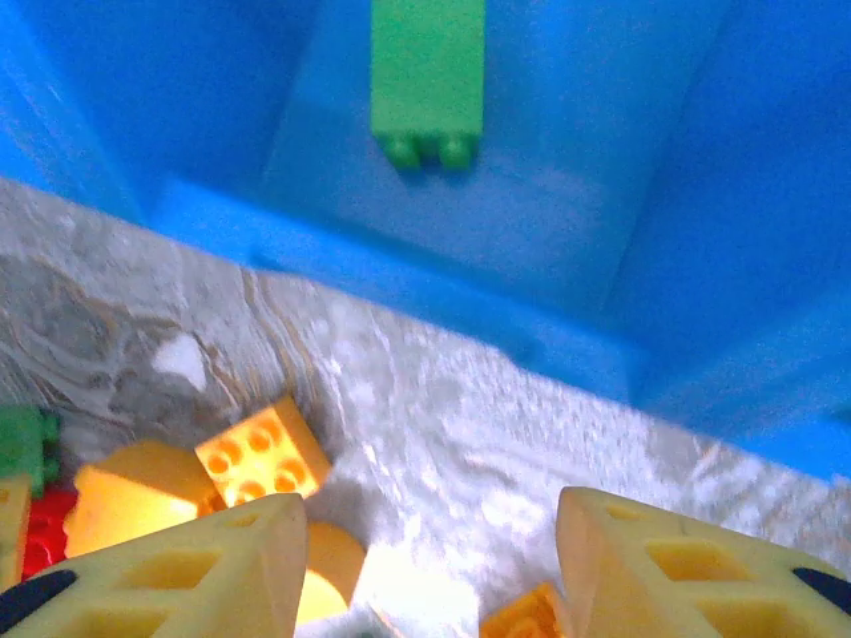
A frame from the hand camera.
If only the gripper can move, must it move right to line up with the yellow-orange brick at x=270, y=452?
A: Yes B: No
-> B
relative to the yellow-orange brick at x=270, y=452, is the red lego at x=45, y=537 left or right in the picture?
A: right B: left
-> B
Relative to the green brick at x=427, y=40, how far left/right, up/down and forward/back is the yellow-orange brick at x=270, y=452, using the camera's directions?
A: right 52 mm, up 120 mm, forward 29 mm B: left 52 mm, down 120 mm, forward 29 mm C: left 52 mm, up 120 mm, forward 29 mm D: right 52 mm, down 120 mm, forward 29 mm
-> B
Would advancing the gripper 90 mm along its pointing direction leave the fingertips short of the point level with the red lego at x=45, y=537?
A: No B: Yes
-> A
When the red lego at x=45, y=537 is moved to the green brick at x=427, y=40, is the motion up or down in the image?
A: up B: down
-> A
